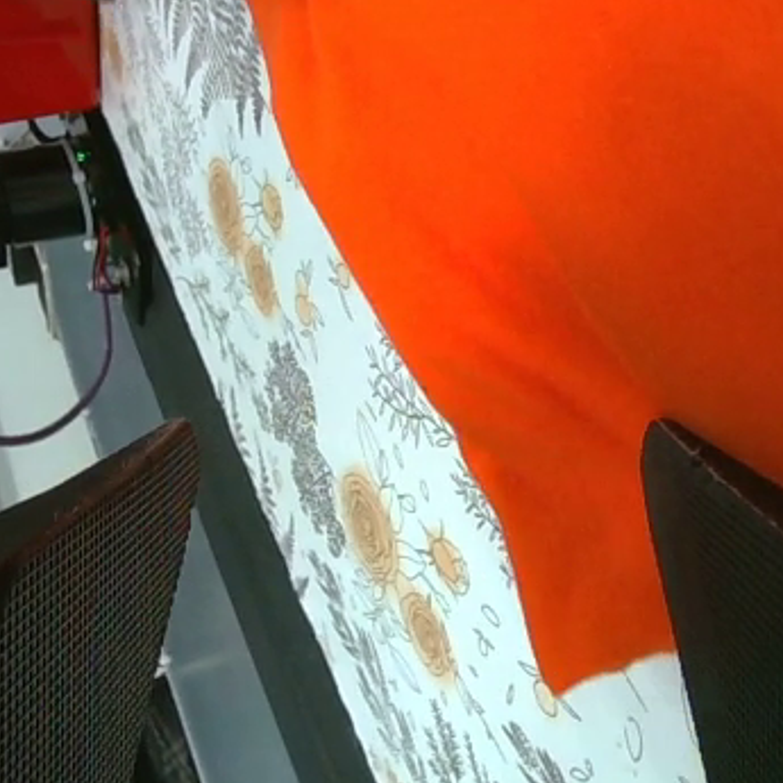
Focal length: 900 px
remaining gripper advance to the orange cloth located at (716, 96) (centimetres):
2.2
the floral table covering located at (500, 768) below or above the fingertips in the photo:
below
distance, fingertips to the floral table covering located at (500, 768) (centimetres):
15.2
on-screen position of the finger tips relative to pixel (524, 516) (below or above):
above
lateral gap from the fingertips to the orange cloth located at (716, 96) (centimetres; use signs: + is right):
+4.1
